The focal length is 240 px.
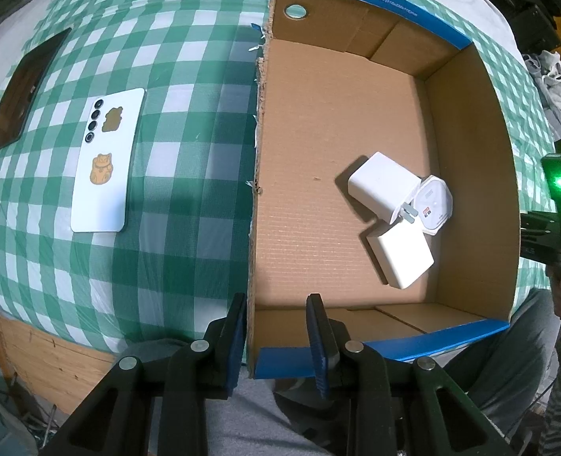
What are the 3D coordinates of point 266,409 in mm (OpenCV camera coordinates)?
(-13, 183, 196)

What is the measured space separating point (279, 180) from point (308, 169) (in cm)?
2.9

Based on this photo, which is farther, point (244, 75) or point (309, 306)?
point (244, 75)

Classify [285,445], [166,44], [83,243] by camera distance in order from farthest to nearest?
1. [166,44]
2. [83,243]
3. [285,445]

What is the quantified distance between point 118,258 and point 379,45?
0.364 m

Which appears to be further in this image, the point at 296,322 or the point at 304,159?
the point at 304,159

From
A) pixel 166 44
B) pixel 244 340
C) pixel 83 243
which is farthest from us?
pixel 166 44

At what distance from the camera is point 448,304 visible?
0.215 metres

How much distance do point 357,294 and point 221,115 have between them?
218 millimetres

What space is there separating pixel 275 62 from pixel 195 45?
99 mm

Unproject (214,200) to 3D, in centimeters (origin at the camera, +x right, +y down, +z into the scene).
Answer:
(-5.8, -2.4, 20.9)

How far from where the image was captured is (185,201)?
0.205 meters

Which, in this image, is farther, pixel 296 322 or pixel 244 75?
pixel 244 75

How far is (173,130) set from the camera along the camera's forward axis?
0.680ft

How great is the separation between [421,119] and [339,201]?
0.165 meters

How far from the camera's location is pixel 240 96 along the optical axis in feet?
0.713

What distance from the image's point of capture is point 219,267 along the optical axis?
0.677 ft

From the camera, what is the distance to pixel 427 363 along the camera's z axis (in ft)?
0.202

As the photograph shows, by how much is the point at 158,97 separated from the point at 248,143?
11.6 cm

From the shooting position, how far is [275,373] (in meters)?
0.102

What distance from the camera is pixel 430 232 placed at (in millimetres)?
217

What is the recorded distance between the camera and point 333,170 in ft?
0.736

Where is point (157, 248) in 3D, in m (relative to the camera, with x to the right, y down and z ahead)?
(-0.111, 0.018, 0.200)
